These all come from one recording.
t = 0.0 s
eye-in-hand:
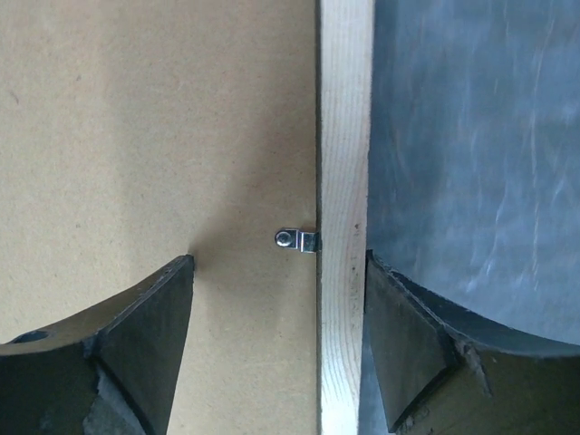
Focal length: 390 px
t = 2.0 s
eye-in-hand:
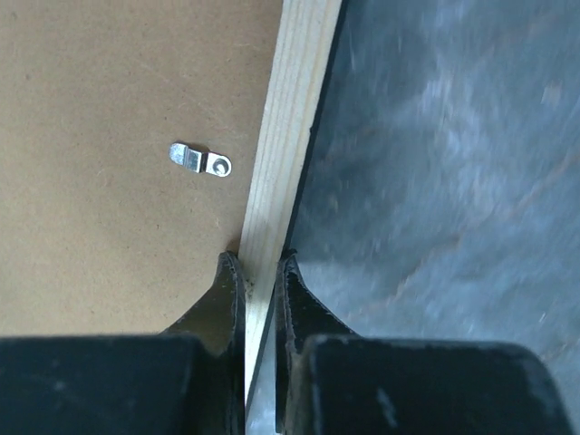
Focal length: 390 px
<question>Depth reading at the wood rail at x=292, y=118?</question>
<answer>12.1 cm</answer>
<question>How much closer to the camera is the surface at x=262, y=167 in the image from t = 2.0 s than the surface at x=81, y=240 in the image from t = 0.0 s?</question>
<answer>2.1 cm</answer>
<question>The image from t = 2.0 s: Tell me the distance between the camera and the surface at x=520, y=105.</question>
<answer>11.9 cm</answer>
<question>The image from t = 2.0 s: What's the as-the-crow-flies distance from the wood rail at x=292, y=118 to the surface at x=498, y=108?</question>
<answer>6.1 cm</answer>
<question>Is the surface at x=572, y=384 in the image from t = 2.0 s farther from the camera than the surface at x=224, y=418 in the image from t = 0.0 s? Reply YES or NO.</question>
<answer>NO</answer>
